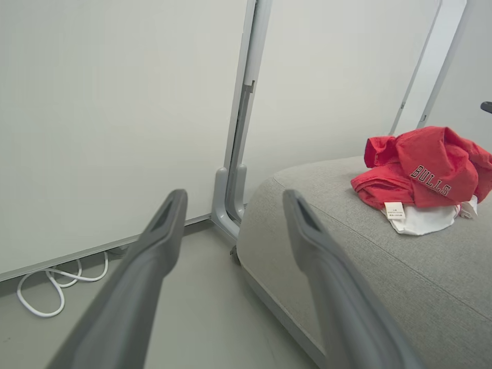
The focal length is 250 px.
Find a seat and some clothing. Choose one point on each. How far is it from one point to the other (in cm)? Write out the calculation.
Seat: at (472, 283), depth: about 29.6 cm
Clothing: at (433, 170), depth: about 36.7 cm
Offset across the image: about 14.0 cm
Depth offset = 36.7 - 29.6 = 7.1 cm
Straight-line distance = sqrt(offset across the image^2 + depth offset^2) = sqrt(14.0^2 + 7.1^2) = 15.7 cm
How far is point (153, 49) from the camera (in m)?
0.512
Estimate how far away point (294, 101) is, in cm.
84.7
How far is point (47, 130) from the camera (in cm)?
45.5
